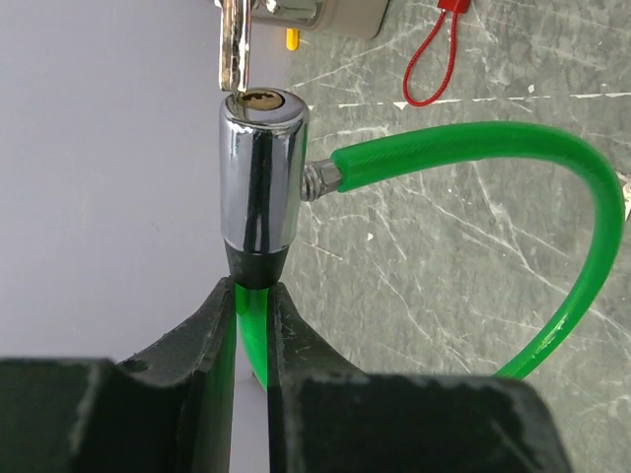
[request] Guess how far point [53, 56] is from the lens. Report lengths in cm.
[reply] 55.5 cm
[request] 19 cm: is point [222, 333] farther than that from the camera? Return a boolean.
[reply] False
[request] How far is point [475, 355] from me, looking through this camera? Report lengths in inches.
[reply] 18.8 in
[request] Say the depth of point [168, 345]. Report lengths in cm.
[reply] 8.5 cm
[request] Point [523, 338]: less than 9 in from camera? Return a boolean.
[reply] False
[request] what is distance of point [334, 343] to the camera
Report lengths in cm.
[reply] 65.9 cm
